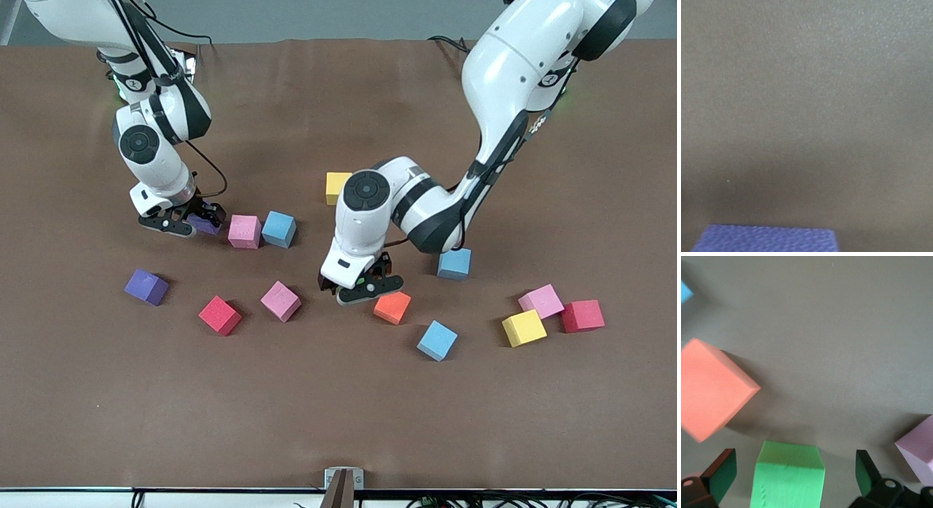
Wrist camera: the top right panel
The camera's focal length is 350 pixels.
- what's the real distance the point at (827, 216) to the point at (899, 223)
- ~3.5 cm
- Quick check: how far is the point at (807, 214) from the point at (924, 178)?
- ~5.8 cm
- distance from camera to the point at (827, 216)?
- ~16.4 cm
